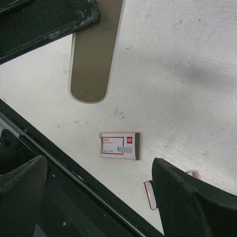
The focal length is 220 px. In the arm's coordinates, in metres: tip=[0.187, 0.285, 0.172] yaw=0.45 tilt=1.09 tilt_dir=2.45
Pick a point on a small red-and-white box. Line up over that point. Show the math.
Small red-and-white box: pixel (120, 145)
Where the gripper would land: (185, 156)
Offset right in the picture ≈ -0.092 m
Offset up in the picture ≈ 0.013 m
Picture right, in the arm's axes = (cos(yaw), sin(yaw)) = (cos(0.45), sin(0.45)) = (0.900, 0.435)
Picture up, in the arm's axes = (-sin(yaw), cos(yaw)) = (-0.435, 0.900)
Move = offset right × picture right + offset up × picture up = -0.092 × (0.900, 0.435) + 0.013 × (-0.435, 0.900) = (-0.088, -0.028) m
Target = tip + move = (0.187, 0.285) + (-0.088, -0.028) = (0.099, 0.257) m
Length of the move = √((-0.088)² + (-0.028)²) = 0.092 m
Lined up to begin with (within 0.02 m)? 0.092 ≥ 0.02, so no
